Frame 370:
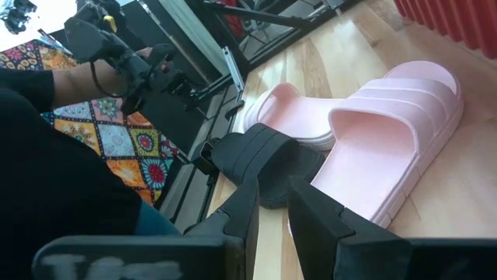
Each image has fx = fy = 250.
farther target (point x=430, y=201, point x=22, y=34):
Point x=22, y=34.
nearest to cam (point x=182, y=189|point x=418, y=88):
Point x=418, y=88.
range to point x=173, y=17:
3299mm.
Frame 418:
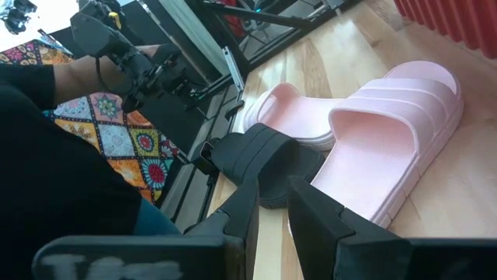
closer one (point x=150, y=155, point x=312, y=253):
Point x=312, y=253.
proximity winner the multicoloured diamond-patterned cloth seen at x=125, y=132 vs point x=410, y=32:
Point x=410, y=32.
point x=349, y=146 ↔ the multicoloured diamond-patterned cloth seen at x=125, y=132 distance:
2701mm.
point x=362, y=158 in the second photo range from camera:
254mm.
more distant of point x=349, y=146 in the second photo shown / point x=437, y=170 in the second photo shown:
Point x=349, y=146 in the second photo shown.
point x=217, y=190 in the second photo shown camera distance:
430mm.
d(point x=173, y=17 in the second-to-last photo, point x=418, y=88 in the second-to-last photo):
3634mm.
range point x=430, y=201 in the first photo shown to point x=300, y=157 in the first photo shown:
142mm.
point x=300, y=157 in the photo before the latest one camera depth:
316mm.
